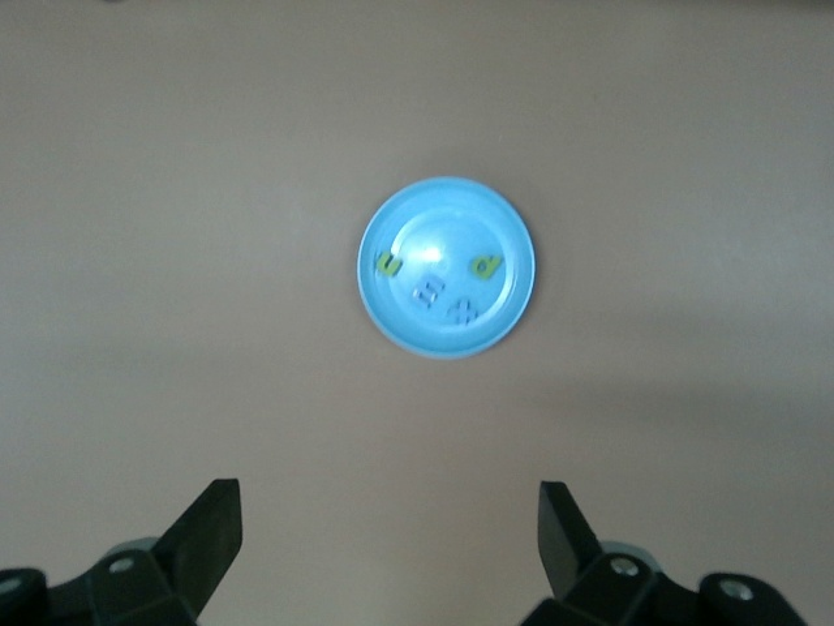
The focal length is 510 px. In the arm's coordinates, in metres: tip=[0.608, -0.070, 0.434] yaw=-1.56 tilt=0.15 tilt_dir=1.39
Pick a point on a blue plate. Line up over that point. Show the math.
Blue plate: at (447, 261)
Going straight down, the gripper lands at: (465, 350)
Error right in the picture ≈ -0.020 m
Error up in the picture ≈ 0.101 m
Picture right, in the arm's axes = (cos(yaw), sin(yaw)) = (cos(-1.56), sin(-1.56)) = (0.011, -1.000)
Picture up, in the arm's axes = (-sin(yaw), cos(yaw)) = (1.000, 0.011)
Move = error right * picture right + error up * picture up = -0.020 * (0.011, -1.000) + 0.101 * (1.000, 0.011) = (0.101, 0.021) m
Goal = tip + move = (0.608, -0.070) + (0.101, 0.021) = (0.709, -0.049) m
Length of the move = sqrt(0.101^2 + 0.021^2) = 0.103 m
Lined up already (within 0.02 m)? 0.103 >= 0.02, so no
